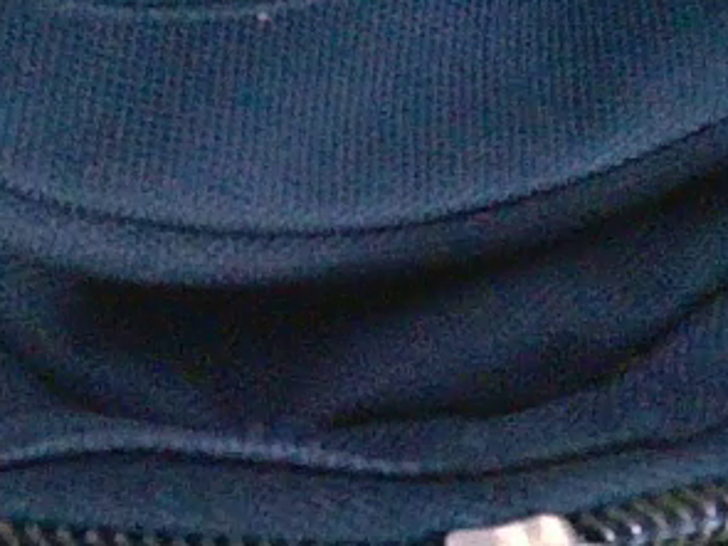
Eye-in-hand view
Input: Estimate depth: point (637, 243). Roughly is fine.
Output: 9 cm from the camera.
Input: Tell me the distance from the viewpoint to point (467, 70). Roughly is fine.
Output: 9 cm or so.
Input: Point (504, 453) is how far from the camera? Roughly is fine.
Output: The camera is 8 cm from point (504, 453).
Input: how far is it point (139, 142) to point (208, 371)
Roughly is fine.
Output: I'd say 2 cm.
